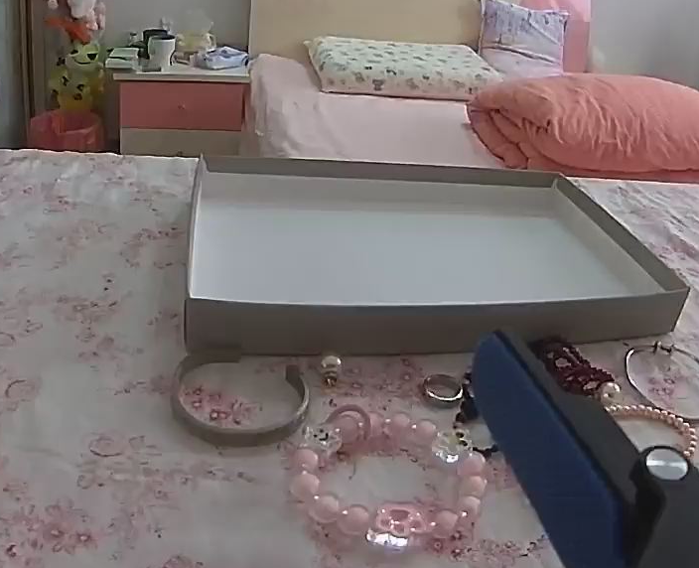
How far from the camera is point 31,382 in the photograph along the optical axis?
270mm

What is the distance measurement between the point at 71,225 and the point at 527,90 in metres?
1.303

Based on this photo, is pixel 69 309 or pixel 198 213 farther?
pixel 198 213

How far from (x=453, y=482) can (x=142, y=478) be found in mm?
135

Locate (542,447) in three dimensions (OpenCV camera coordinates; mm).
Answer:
(32, 27, 94)

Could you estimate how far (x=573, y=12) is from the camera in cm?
232.9

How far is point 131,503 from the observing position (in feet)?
0.743

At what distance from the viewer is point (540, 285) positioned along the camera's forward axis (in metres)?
0.423

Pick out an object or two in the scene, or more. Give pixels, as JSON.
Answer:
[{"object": "silver hoop bangle", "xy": [673, 381]}, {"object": "grey cuff bangle", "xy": [238, 401]}, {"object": "pink bead bracelet", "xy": [390, 481]}, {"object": "small ring", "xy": [442, 386]}]

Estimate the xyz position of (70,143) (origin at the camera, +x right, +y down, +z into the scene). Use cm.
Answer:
(-91.9, -45.3, 183.3)

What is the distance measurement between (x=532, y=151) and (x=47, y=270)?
1.303 m

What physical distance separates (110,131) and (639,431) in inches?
82.88

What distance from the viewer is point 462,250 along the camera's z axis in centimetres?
45.0

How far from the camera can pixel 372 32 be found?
2.210m

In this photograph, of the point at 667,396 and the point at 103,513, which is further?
the point at 667,396

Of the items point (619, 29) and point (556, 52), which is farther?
point (619, 29)

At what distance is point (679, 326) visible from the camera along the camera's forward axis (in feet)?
1.300

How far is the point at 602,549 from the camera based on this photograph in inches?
2.91
